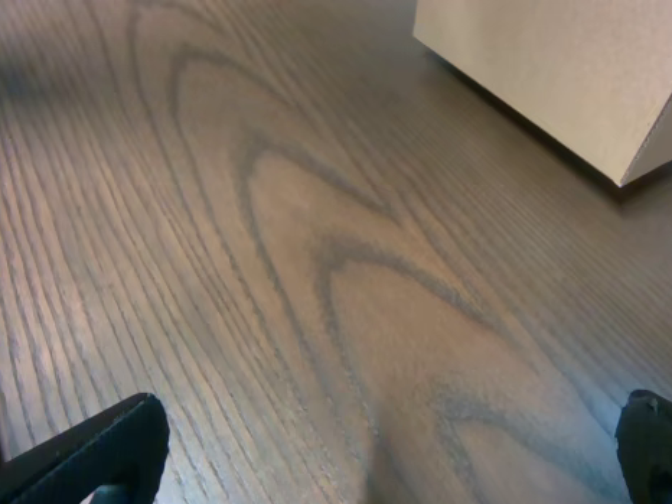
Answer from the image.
- Tell me how to nudge the arm so it's aiming right at the box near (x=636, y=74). Round it. Answer in a sentence.
- To face the box head-on, the hand should translate 11 centimeters to the right and 6 centimeters up.
- How far forward along the approach axis does the box sit relative to the gripper's fingertips? Round it. Answer in a sentence.
- Measured along the approach axis, the fingertips are short of the box by 16 centimeters.
